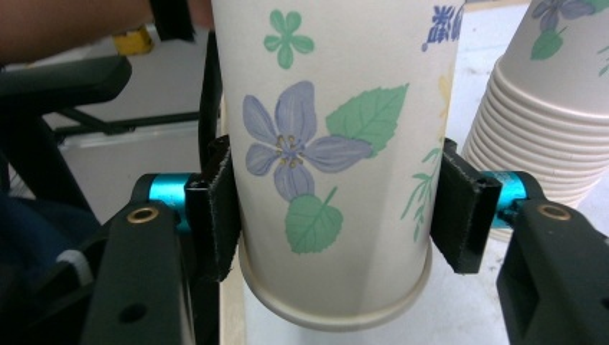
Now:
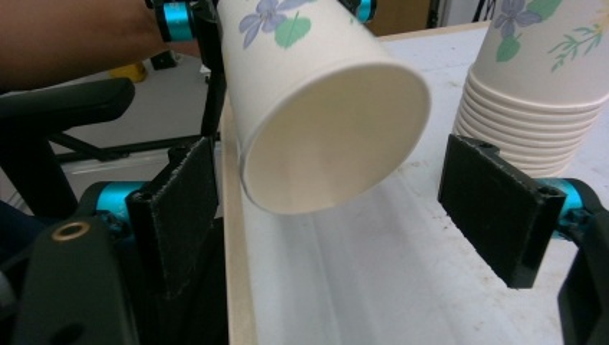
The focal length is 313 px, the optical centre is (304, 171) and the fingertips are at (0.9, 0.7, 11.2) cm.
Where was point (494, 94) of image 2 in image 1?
[523, 96]
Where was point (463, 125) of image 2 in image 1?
[483, 128]
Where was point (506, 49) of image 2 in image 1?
[544, 45]
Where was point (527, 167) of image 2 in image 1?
[552, 180]
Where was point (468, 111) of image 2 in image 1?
[491, 112]
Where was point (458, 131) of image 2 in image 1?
[477, 133]
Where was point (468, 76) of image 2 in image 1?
[494, 72]
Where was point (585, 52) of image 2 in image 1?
out of view
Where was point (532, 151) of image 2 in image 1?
[559, 164]
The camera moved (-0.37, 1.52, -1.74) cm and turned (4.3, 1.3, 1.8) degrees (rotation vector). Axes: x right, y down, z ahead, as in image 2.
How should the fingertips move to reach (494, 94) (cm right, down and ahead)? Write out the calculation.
Match in image 1: (523, 96)
Lens distortion: small
With the camera's turn undone = (523, 96) rotated by (-4.3, -1.3, -1.8) degrees = (507, 115)
Shift in y = 115 − 94 = 21 px
Pixels from centre = 115 − 171 = -56 px
Depth = (focal length × move down − pixels from centre × move ahead) / shift = (313 × 1.52 − (-56) × (-1.74)) / 21 = (475.76 − 97.44) / 21 = 378.32 / 21 = 18.0 cm
Right of the camera ≈ 11.1 cm
Down from the camera ≈ -4.5 cm
Offset = (right, down, depth) − fingertips = (11.1, -4.5, 18.0) − (0.9, 0.7, 11.2) = (10.2, -5.2, 6.8) cm
Between the fingers? no
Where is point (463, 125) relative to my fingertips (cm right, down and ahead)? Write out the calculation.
Match in image 1: (483, 128)
Lens distortion: small
With the camera's turn undone = (483, 128) rotated by (-4.3, -1.3, -1.8) degrees = (471, 147)
Shift in y = 147 − 125 = 22 px
Pixels from centre = 147 − 171 = -24 px
Depth = (focal length × move down − pixels from centre × move ahead) / shift = (313 × 1.52 − (-24) × (-1.74)) / 22 = (475.76 − 41.76) / 22 = 434 / 22 = 19.7 cm
Right of the camera = (x − centre x) × depth / focal length = (463 − 304) × 19.7 / 313 = 10.0 cm
Down from the camera = (y − centre y) × depth / focal length = (125 − 171) × 19.7 / 313 = -2.9 cm
Offset = (right, down, depth) − fingertips = (10.0, -2.9, 19.7) − (0.9, 0.7, 11.2) = (9.1, -3.6, 8.5) cm
Between the fingers? no
